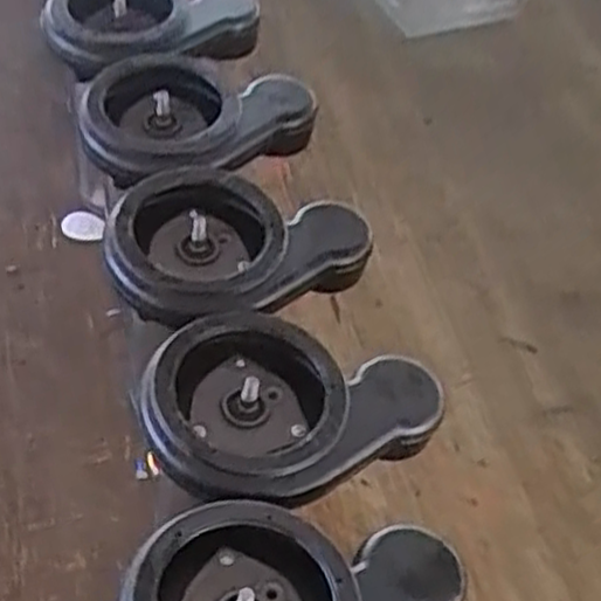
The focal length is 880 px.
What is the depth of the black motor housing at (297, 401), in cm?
51.4
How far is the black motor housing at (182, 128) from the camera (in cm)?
64.4
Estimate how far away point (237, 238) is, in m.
0.566
